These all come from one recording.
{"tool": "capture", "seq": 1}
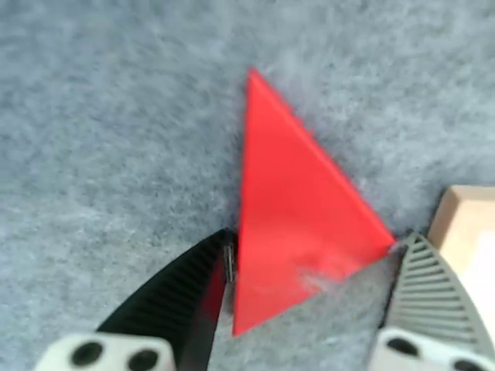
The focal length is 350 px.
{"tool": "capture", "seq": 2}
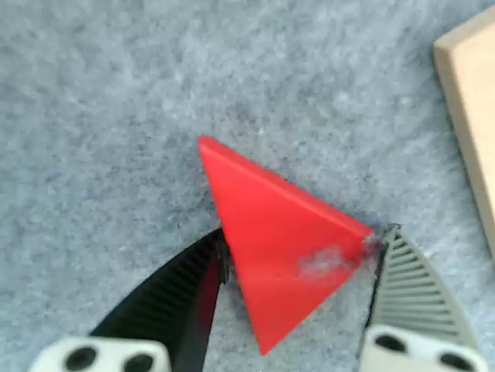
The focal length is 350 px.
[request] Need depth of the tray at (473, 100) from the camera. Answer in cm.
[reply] The tray at (473, 100) sits about 9.0 cm away.
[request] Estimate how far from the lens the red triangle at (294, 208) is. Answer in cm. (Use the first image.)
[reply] It's 11.7 cm away.
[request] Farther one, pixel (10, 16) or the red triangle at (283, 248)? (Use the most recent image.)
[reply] It would be the red triangle at (283, 248).
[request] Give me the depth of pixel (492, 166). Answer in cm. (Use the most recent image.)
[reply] Estimated at 10.4 cm.
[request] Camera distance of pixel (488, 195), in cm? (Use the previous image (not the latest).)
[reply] I'd estimate 11.2 cm.
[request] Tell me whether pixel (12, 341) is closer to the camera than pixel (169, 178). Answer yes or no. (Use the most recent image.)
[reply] No.
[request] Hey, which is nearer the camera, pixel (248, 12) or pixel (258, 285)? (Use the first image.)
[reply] Pixel (248, 12), I think.
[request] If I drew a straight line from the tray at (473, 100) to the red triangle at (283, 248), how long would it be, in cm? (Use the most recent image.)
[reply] 6.7 cm
